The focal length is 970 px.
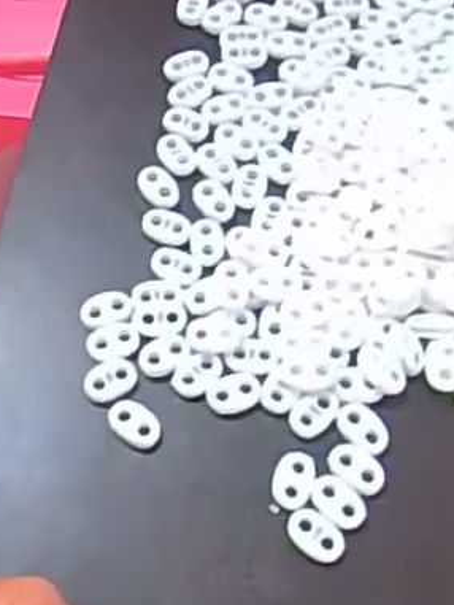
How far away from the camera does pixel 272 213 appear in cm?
43.8

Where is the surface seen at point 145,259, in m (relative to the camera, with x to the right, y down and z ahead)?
(-0.036, -0.019, 0.428)

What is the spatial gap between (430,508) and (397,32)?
0.236 m

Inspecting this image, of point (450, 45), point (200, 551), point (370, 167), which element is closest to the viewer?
point (200, 551)

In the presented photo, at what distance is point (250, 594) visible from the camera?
1.219 ft

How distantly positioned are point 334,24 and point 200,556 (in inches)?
10.70

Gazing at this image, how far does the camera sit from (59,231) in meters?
0.431

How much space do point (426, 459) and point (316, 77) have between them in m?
0.191

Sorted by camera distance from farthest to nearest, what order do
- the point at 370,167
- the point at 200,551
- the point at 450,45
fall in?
the point at 450,45, the point at 370,167, the point at 200,551

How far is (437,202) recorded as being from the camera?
42.7cm

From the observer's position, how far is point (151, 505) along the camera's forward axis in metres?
0.384

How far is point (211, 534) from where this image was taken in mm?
380

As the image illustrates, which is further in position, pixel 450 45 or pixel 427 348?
pixel 450 45

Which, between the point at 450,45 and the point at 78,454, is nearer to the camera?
the point at 78,454

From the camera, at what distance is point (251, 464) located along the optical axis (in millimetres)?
393

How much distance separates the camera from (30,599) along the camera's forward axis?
231 millimetres

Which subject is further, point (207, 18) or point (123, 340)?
point (207, 18)

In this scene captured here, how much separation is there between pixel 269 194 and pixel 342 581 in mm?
171

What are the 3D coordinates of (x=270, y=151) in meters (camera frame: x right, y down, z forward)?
(0.020, -0.071, 0.455)

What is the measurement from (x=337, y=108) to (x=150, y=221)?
0.106 metres

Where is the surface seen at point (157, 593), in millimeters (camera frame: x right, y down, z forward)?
(-27, 110, 370)

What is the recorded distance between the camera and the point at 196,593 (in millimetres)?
370

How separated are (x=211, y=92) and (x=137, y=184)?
64mm
